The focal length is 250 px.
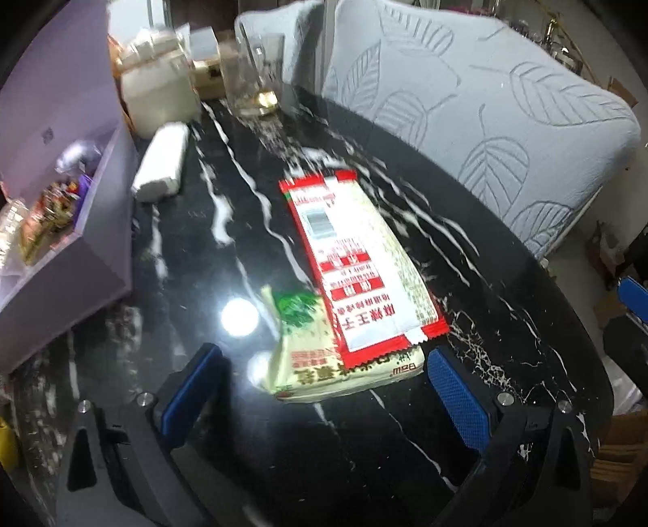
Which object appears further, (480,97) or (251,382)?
(480,97)

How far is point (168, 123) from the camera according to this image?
227 millimetres

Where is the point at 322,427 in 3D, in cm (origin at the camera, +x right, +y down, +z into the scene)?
(0.0, 7.1, 9.9)

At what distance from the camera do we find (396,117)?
28.1cm

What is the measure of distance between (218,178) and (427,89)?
27.5 cm

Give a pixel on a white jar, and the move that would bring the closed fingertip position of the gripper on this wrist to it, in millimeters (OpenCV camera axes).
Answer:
(157, 93), offset (-197, -250, 57)

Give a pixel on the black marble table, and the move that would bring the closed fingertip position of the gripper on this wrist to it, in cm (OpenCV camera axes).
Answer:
(251, 459), offset (-3.3, 5.1, -4.2)

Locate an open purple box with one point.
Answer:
[92,243]

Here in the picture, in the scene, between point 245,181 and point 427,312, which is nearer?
point 427,312

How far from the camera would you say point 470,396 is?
6.7 centimetres

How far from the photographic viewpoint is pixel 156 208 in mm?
171

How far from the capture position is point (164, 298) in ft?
0.426

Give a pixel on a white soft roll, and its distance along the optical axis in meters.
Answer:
(161,162), 0.177 meters

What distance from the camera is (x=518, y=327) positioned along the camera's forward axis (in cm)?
12.6

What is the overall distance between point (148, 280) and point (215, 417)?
9.8 cm

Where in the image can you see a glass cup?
[255,73]

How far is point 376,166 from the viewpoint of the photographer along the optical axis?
20.6 centimetres

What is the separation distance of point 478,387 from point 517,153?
247mm

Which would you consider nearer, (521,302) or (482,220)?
(521,302)

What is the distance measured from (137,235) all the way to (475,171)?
1.113 ft

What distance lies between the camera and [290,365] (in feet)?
0.333

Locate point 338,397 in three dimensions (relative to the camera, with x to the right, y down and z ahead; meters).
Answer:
(0.008, 0.058, 0.107)
